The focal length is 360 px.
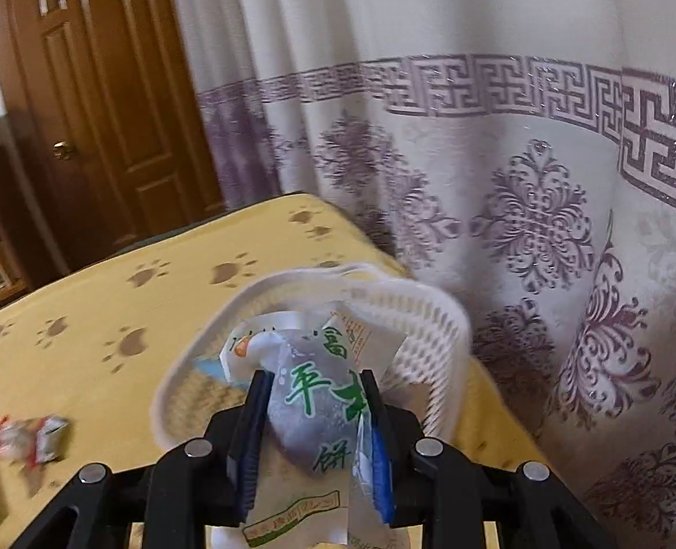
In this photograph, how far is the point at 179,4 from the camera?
75.4 cm

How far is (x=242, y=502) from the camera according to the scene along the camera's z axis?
0.064 metres

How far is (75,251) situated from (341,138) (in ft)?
4.253

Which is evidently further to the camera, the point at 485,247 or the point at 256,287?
the point at 485,247

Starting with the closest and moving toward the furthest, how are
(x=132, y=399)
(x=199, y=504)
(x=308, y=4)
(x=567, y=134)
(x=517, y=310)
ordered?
(x=199, y=504) → (x=567, y=134) → (x=132, y=399) → (x=517, y=310) → (x=308, y=4)

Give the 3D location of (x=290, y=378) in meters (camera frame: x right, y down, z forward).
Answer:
(-0.014, 0.030, 0.100)

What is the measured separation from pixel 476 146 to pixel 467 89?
0.047 m

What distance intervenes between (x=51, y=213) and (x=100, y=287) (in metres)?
1.069

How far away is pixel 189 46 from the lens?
828 millimetres

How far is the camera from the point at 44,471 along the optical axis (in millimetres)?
197

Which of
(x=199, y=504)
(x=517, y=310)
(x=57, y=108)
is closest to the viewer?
(x=199, y=504)

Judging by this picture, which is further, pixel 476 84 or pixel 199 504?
pixel 476 84

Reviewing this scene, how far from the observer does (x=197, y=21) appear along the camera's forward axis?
742mm

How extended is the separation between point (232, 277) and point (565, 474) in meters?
0.385

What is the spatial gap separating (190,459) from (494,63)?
11.77 inches

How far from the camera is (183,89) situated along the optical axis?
3.574 ft

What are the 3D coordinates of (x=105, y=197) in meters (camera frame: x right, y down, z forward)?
(-0.899, -0.315, 1.153)

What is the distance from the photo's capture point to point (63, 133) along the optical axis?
3.160 ft

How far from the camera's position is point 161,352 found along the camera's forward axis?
315 mm

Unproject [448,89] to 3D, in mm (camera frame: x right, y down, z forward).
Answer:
(83, -136, 228)

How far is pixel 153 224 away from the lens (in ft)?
4.195

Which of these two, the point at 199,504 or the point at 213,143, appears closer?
the point at 199,504

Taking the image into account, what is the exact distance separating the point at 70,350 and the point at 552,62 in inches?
21.94
